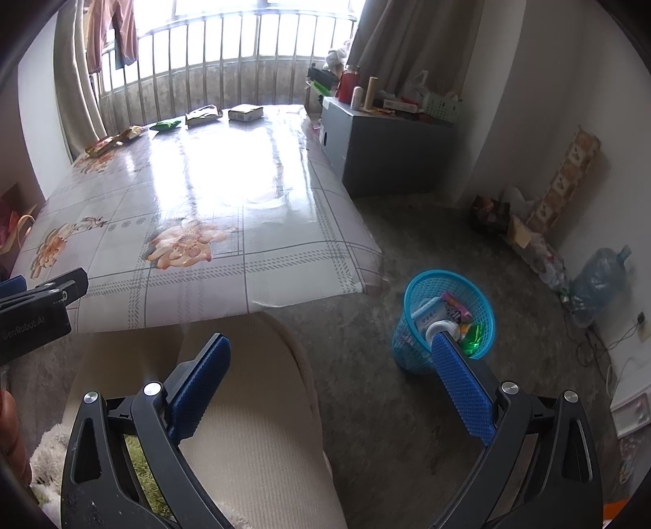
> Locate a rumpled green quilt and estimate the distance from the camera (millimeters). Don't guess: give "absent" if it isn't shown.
absent
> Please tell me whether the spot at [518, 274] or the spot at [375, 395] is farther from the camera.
spot at [518, 274]
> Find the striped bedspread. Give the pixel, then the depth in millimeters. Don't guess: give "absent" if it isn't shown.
absent
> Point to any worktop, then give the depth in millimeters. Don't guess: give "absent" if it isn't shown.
[204, 195], 282 millimeters
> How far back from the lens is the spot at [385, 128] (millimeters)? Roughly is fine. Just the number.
891
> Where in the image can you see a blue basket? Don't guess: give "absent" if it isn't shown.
[411, 350]
